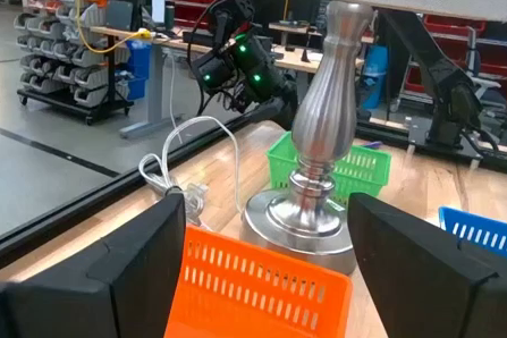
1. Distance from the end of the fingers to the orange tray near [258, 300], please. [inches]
8.4
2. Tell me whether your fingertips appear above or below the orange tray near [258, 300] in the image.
above
